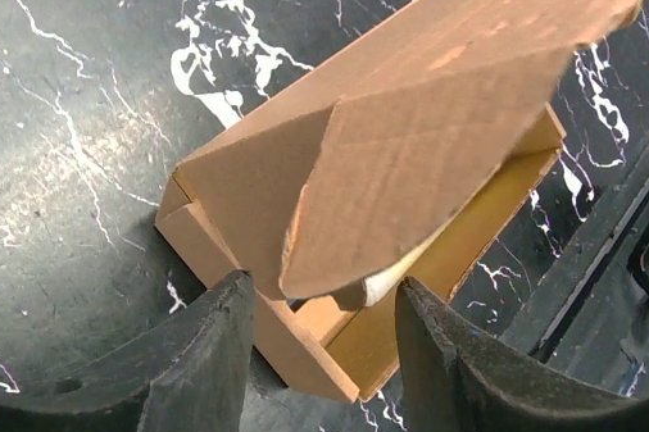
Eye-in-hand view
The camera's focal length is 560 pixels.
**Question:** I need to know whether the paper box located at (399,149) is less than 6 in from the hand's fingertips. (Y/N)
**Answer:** Y

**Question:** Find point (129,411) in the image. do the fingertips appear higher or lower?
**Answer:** higher

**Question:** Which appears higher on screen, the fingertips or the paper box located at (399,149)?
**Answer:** the paper box located at (399,149)

